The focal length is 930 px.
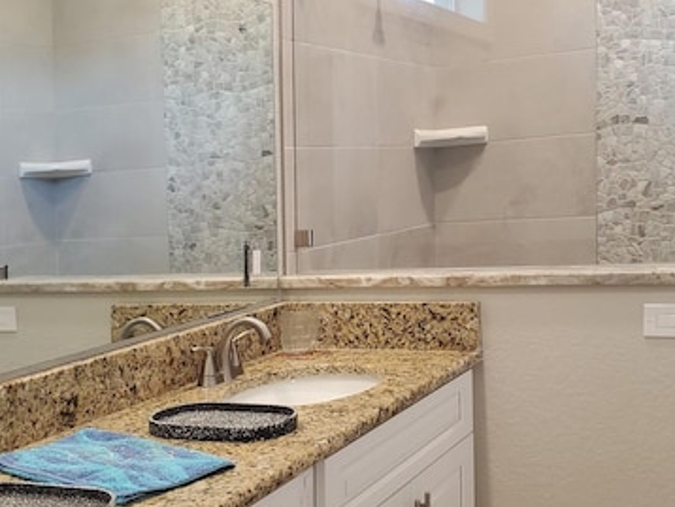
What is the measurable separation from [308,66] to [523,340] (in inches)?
40.5

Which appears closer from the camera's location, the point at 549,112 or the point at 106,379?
the point at 106,379

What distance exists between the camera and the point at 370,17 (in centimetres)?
285

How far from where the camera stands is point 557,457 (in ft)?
7.45

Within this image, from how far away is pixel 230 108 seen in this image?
2455 millimetres

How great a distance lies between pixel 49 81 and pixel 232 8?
2.62 feet

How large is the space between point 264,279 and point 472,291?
0.58 meters

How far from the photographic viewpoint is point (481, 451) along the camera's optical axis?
2355 millimetres

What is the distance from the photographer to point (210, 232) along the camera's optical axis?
2.37 metres

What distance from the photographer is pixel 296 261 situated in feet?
8.78

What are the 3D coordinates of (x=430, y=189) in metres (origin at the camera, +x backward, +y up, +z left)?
(-2.82, 0.19, -0.28)

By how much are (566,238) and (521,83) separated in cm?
52

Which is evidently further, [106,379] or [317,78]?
[317,78]

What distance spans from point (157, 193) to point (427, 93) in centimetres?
103

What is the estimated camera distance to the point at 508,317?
231 cm

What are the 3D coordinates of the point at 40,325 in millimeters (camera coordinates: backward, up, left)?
(-1763, -132, 539)

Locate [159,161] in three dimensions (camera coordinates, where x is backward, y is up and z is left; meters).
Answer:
(-2.18, 0.21, 0.40)

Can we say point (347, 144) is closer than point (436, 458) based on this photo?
No

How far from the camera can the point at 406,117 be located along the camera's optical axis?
2.87m

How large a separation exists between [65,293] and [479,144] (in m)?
1.41

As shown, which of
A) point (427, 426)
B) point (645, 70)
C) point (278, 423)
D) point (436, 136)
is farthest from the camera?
point (436, 136)

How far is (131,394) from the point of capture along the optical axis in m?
1.95

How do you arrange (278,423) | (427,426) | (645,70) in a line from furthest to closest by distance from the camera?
(645,70) → (427,426) → (278,423)
